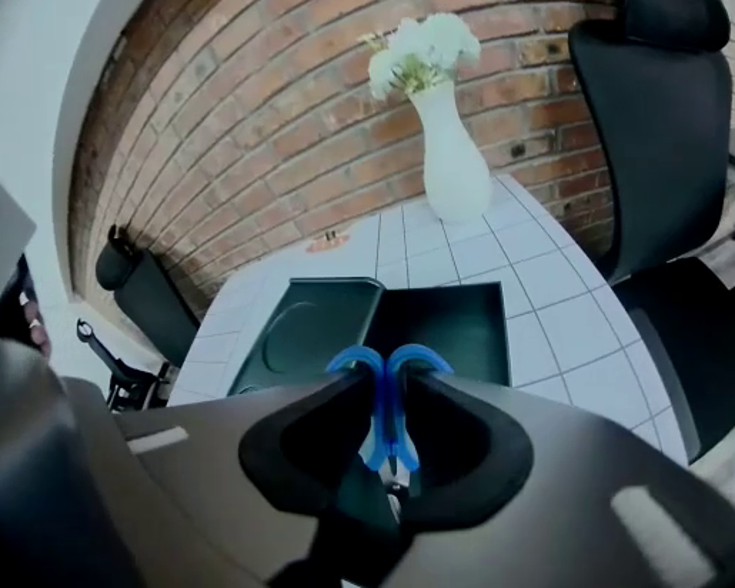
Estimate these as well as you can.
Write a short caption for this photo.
A gripper with blue-edged fingers reaches toward a dark green tray on a tiled table by a brick wall.

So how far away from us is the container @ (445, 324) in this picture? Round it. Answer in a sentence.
The camera's distance to the container @ (445, 324) comes out to 9 in.

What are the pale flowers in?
The pale flowers are in a white vase.

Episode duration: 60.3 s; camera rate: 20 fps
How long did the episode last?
60.3 s

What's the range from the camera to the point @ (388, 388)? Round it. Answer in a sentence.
The point @ (388, 388) is at a depth of 4 in.

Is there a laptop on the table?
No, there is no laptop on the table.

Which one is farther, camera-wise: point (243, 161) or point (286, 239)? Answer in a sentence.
From the camera's viewpoint, the farther of point (243, 161) and point (286, 239) is point (286, 239).

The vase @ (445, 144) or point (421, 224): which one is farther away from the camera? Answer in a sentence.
Between point (421, 224) and the vase @ (445, 144), the one that lies farther from the camera is point (421, 224).

